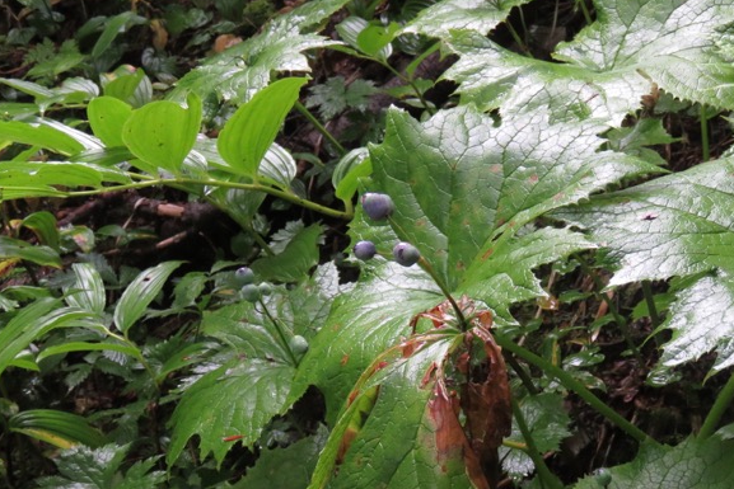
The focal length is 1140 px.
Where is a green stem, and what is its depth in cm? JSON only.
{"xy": [214, 184], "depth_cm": 104.6}
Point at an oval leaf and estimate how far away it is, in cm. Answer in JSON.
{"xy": [257, 125], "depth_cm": 96.6}
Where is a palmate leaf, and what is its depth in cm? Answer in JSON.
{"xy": [459, 224], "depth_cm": 80.8}
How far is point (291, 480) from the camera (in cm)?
93.9
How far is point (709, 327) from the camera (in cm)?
70.6
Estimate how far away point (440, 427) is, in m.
0.726
